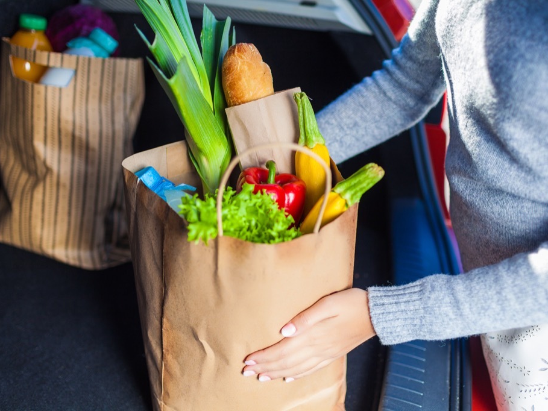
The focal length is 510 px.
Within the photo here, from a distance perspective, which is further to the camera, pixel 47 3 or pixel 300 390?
pixel 47 3

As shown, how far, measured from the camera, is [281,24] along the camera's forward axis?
4.23 ft

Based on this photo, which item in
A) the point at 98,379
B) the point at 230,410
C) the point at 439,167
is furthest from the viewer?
the point at 439,167

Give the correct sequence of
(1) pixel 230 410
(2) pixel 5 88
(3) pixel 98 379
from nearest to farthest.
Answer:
(1) pixel 230 410 < (3) pixel 98 379 < (2) pixel 5 88

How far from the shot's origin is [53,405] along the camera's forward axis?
0.87m

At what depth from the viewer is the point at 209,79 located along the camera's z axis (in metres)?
0.83

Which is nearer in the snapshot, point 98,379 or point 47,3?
point 98,379

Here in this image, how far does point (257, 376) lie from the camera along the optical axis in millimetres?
667

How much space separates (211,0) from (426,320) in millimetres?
956

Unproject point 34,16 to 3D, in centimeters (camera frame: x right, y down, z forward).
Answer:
(-54, -43, 115)

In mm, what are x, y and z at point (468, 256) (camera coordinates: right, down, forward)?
(310, 81, 825)

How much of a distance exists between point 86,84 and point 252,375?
760mm

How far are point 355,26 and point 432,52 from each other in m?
0.46

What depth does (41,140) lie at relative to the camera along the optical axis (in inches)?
44.4

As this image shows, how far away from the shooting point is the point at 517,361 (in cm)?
74

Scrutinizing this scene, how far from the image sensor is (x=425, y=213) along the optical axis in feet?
4.48

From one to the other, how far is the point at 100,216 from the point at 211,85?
554 millimetres

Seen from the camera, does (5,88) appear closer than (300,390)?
No

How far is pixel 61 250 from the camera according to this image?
1.21 m

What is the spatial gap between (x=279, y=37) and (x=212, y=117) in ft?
2.12

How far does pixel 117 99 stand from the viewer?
3.82ft

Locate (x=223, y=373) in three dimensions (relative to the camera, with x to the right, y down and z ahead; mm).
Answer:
(-66, 218, 665)

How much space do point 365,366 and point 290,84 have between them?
28.9 inches
